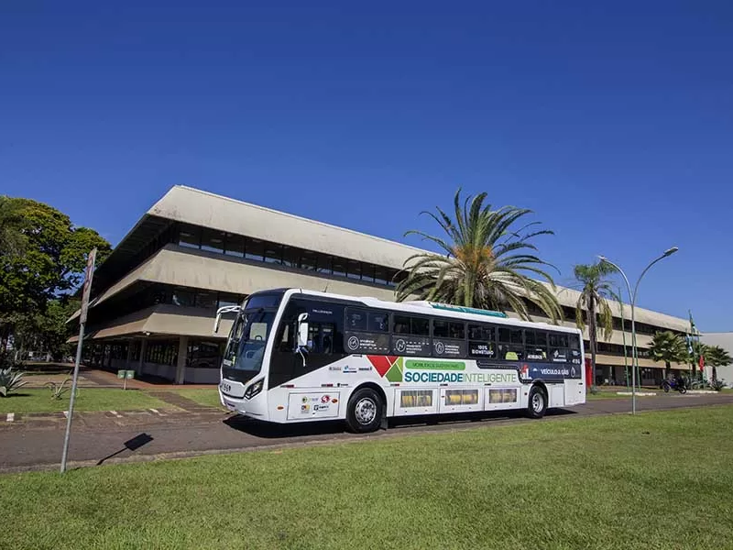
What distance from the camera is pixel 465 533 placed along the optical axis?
187 inches

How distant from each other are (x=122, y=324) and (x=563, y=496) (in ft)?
112

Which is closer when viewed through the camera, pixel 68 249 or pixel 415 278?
pixel 415 278

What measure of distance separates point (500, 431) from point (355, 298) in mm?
5047

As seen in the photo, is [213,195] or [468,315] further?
[213,195]

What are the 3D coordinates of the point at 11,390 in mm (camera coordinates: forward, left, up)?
(17341, 12659, -4105)

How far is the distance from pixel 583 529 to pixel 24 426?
1190 centimetres

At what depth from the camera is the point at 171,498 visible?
5.75 m

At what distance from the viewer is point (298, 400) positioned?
1119cm

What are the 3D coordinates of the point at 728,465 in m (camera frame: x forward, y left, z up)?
(8.48, -6.28, -3.30)

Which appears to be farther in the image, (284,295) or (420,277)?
(420,277)

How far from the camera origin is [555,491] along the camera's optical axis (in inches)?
249

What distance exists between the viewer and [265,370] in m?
10.8

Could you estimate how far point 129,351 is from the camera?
39.9m

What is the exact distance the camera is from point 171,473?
6.97m

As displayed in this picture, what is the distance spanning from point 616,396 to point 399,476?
31.2 m

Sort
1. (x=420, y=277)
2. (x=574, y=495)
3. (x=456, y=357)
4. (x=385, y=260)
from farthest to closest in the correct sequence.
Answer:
(x=385, y=260)
(x=420, y=277)
(x=456, y=357)
(x=574, y=495)

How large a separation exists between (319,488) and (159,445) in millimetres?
4923

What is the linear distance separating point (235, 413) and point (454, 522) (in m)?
11.6

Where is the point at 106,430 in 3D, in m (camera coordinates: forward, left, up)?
(11.33, 6.05, -3.62)

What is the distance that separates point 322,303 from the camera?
12.1m

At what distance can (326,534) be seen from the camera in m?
4.66

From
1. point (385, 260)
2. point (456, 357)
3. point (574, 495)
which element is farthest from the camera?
point (385, 260)
